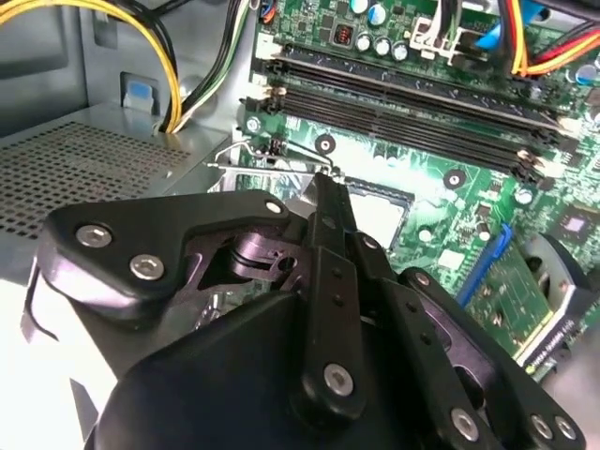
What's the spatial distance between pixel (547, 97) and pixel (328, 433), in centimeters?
19.0 cm
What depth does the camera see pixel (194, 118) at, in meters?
0.230 m
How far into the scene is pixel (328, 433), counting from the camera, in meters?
0.061 m
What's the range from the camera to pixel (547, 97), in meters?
0.178 m
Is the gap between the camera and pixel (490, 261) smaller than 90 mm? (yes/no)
no
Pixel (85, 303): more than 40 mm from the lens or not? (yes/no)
yes
